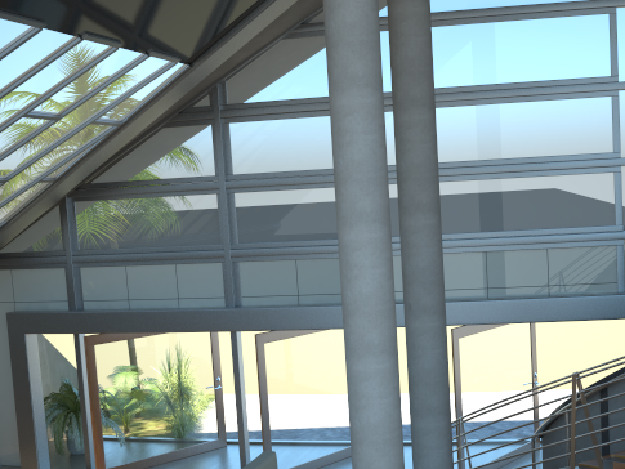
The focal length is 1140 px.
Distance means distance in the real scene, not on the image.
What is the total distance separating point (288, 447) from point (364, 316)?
7.21m

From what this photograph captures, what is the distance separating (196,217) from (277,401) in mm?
2641

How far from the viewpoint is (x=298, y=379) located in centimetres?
1500

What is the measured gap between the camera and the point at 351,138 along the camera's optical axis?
7922mm

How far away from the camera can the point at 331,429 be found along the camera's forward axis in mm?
15512

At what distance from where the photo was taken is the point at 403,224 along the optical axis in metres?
10.3

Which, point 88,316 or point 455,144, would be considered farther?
point 88,316

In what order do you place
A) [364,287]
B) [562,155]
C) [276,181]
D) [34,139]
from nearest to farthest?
1. [364,287]
2. [34,139]
3. [562,155]
4. [276,181]

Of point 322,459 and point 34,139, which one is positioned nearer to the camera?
point 34,139

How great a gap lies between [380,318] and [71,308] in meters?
8.86

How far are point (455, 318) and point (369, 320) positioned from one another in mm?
6096

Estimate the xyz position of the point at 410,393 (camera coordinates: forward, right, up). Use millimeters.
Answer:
(10360, 894, -1455)

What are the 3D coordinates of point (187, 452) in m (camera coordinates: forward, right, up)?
(16.53, -1.81, -3.16)

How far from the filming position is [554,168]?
13.8 m

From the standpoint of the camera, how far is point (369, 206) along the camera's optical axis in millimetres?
7933

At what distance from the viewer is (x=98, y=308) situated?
15.9 meters

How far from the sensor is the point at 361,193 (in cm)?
793

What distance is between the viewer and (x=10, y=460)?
1676 cm

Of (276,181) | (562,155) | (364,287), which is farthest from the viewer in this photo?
(276,181)

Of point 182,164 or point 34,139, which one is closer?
point 34,139

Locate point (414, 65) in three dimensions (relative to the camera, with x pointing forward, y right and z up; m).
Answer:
(10.13, 0.90, 1.48)

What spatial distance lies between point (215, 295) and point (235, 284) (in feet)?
1.07

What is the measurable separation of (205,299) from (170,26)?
14.5 ft
